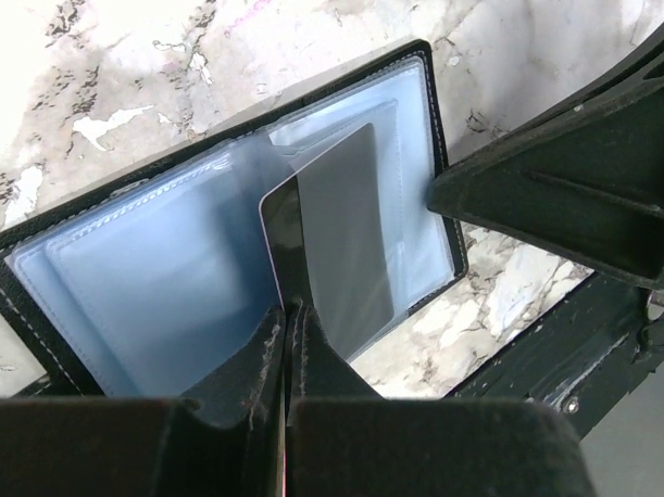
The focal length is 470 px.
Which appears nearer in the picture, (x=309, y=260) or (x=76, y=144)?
(x=76, y=144)

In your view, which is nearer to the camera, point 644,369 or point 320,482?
point 320,482

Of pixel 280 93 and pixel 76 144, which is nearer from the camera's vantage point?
pixel 76 144

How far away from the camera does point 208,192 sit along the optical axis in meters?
0.142

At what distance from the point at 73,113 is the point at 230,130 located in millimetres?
43

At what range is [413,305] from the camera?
0.677 ft

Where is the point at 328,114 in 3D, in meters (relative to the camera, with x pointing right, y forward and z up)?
(-0.001, 0.159, 0.045)

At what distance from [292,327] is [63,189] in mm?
71

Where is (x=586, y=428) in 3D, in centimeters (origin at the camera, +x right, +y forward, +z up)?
(17.7, 32.9, -12.6)

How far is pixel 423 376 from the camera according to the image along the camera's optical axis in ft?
0.737

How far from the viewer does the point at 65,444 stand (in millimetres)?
31

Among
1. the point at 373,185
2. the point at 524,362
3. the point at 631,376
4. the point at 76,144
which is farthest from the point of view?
the point at 631,376

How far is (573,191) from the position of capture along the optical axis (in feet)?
0.516

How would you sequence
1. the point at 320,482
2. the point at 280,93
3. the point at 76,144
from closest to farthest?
the point at 320,482
the point at 76,144
the point at 280,93

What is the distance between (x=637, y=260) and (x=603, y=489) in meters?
0.325

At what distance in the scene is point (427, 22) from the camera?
0.174m

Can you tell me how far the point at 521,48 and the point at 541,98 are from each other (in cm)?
2.7

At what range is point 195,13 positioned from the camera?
5.12 inches

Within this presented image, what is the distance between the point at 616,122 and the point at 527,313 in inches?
5.44

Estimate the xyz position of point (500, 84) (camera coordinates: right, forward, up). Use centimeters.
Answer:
(7.1, 20.2, 7.0)

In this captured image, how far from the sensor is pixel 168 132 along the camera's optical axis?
13.4 cm

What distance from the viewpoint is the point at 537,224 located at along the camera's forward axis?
166mm
